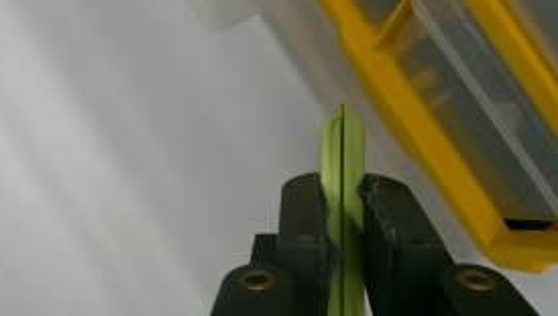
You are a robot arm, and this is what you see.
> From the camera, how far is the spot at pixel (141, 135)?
It's 25.0 cm away.
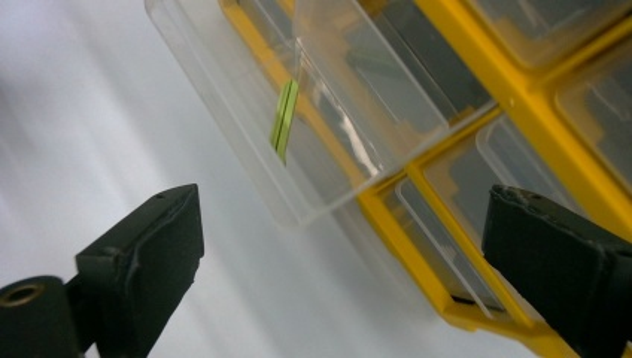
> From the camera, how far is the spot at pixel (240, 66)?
It's 34.7 cm away.
